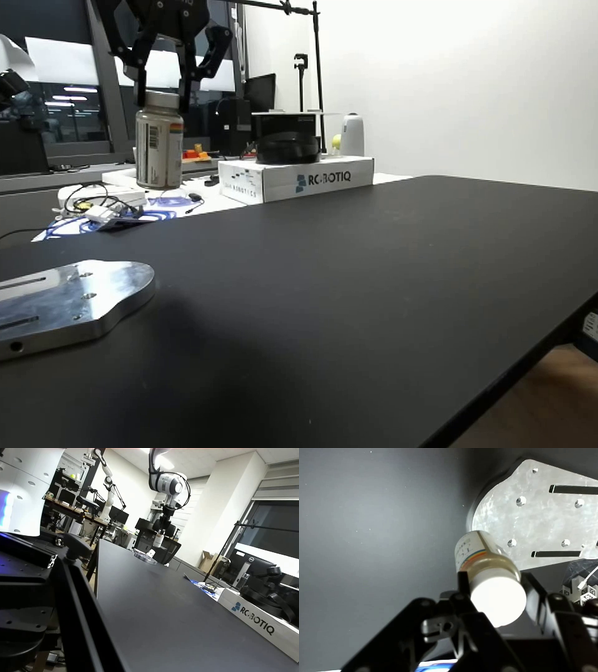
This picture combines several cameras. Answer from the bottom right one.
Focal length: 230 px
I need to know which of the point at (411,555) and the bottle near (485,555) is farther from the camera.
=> point at (411,555)
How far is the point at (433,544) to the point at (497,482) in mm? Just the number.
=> 140
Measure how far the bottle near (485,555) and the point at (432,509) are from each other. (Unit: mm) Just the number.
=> 200
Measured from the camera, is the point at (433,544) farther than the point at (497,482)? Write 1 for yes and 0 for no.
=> 1
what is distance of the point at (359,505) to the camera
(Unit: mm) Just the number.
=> 338
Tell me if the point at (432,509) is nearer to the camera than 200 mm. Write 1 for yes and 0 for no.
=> 0
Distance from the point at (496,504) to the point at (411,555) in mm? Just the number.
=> 160
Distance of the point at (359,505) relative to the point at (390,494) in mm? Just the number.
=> 48
